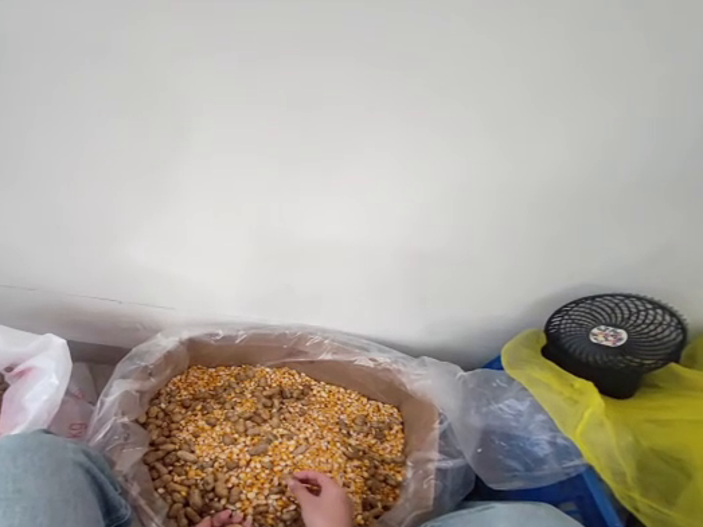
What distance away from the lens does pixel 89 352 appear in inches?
31.92

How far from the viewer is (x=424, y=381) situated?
0.635 meters

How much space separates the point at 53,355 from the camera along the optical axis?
1.711 ft

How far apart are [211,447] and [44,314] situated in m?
0.465

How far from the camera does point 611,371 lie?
63.5 cm

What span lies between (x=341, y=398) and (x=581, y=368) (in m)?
0.366

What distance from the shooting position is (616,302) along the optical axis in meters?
0.647

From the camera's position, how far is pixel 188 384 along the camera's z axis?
26.33 inches

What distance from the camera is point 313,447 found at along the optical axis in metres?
0.568

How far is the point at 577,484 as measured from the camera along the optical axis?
0.498 m

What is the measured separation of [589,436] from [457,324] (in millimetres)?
285

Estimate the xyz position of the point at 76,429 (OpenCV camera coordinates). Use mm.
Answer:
(-483, 384, 611)

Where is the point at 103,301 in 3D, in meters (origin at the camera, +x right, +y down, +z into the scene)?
(-0.419, 0.077, 0.657)

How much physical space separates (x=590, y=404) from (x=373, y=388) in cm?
31.5

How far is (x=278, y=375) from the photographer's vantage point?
0.739 m

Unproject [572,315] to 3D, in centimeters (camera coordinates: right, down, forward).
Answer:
(29.8, 10.4, 66.9)
